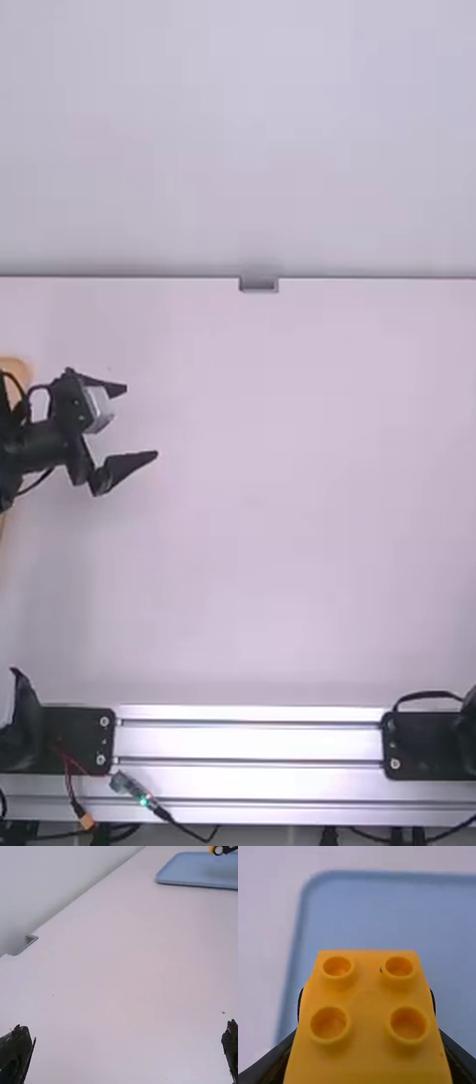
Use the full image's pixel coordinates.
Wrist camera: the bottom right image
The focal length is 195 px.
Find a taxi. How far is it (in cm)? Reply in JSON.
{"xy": [368, 990], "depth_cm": 6.9}
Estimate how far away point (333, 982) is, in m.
0.07
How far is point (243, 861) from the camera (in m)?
0.23
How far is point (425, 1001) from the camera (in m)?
0.07
